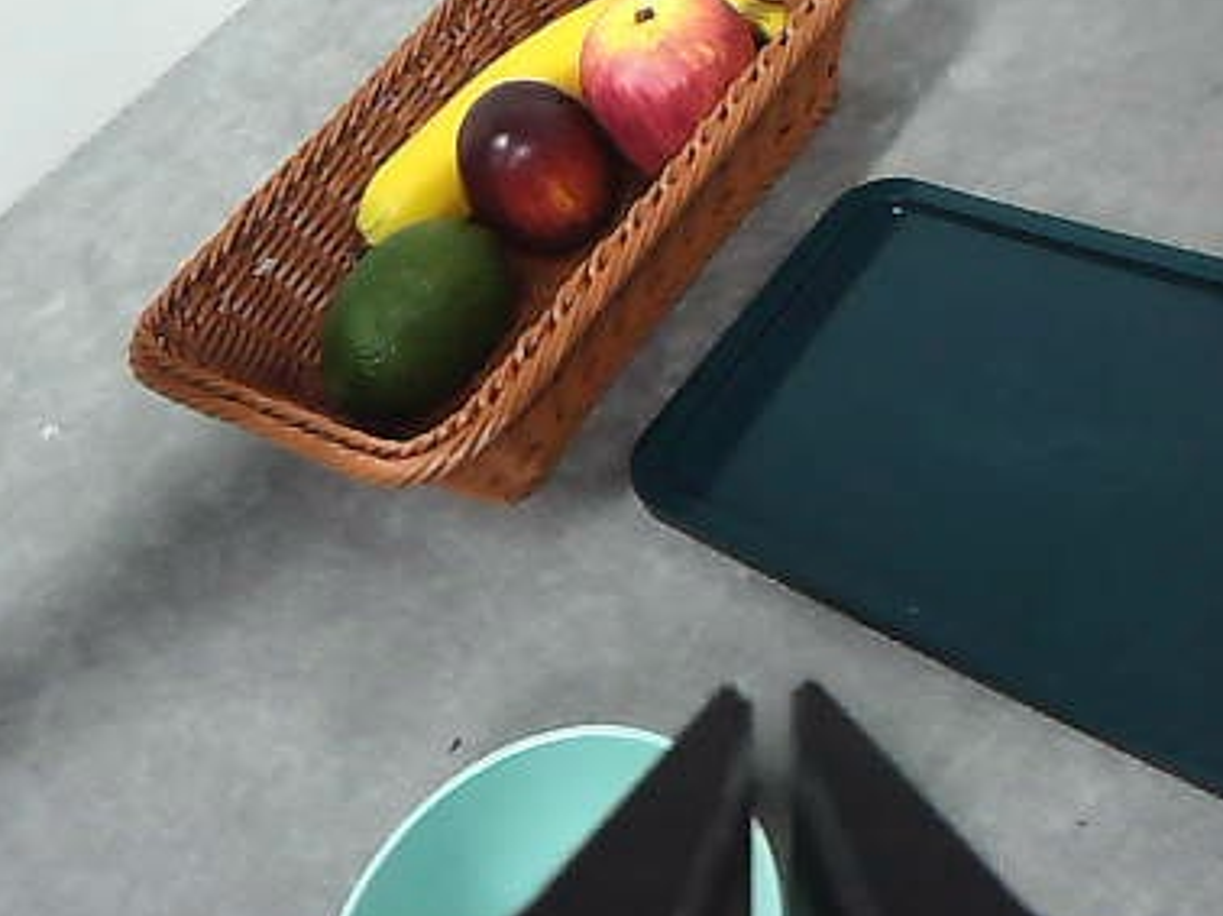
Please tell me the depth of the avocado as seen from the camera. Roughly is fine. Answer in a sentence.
I'd estimate 52 cm.

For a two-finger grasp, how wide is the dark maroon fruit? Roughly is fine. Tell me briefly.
About 6 cm, judging by the image.

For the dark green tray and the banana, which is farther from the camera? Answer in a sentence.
The banana is further.

